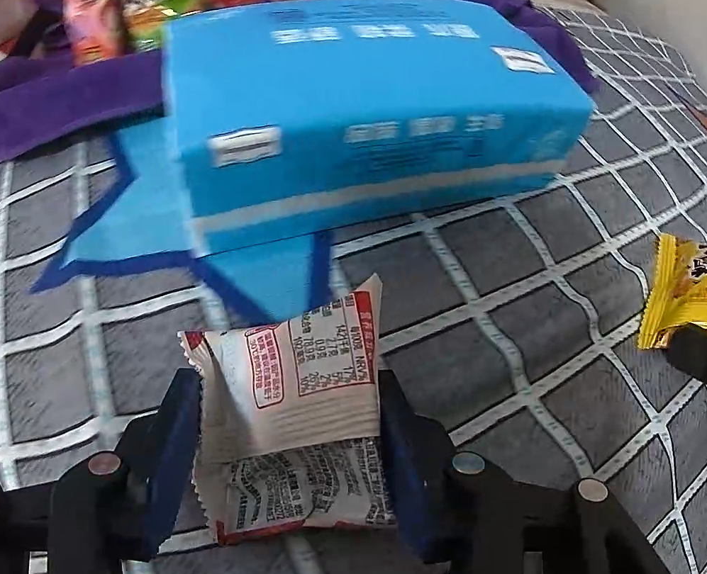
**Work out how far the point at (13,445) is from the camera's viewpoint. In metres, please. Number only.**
0.100

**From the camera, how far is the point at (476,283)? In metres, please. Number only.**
0.156

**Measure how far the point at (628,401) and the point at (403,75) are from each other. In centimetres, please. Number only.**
13.6

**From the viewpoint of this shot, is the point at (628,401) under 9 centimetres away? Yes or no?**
no

